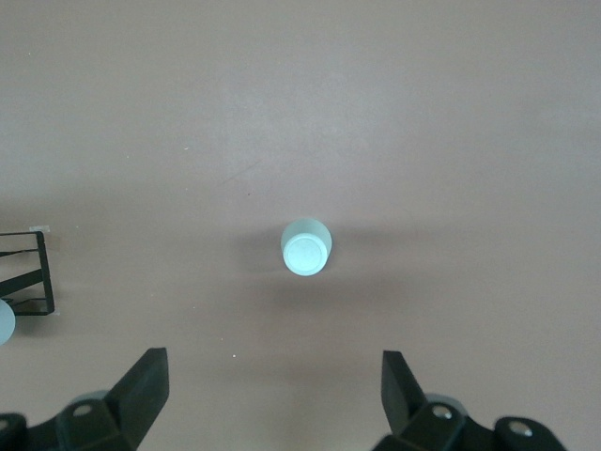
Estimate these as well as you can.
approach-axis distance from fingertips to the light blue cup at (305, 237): 29.0 centimeters
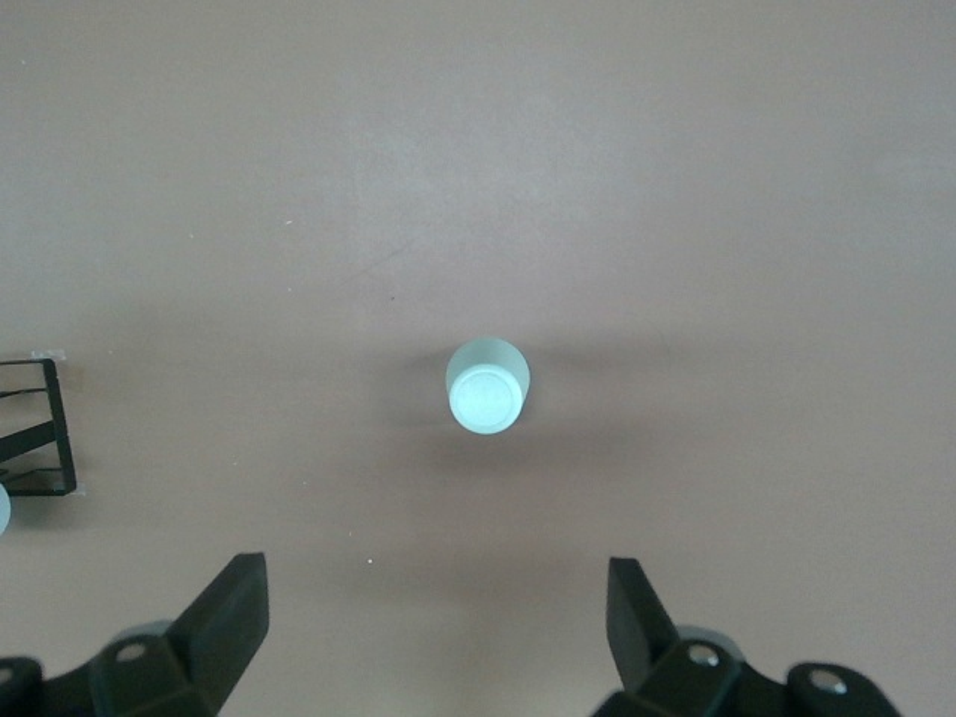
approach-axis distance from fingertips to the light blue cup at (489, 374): 27.2 centimeters
